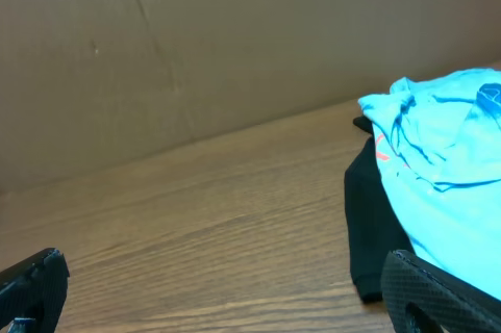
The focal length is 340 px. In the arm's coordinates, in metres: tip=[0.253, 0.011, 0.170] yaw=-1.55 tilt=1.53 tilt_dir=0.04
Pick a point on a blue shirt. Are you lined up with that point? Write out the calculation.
Blue shirt: pixel (477, 167)
Going straight down, the gripper lands: below the image
Gap right in the image ≈ 0.210 m
Gap up in the image ≈ 0.221 m
Image right, in the arm's axes = (cos(yaw), sin(yaw)) = (cos(-1.55), sin(-1.55)) = (0.021, -1.000)
Image up, in the arm's axes = (-sin(yaw), cos(yaw)) = (1.000, 0.021)
Move = gap right · image right + gap up · image up = 0.210 · (0.021, -1.000) + 0.221 · (1.000, 0.021) = (0.225, -0.205) m
New position = tip + move = (0.253, 0.011) + (0.225, -0.205) = (0.478, -0.194) m
Length of the move = √(0.225² + (-0.205)²) = 0.304 m
Lined up (within 0.02 m)? 0.304 ≥ 0.02, so no
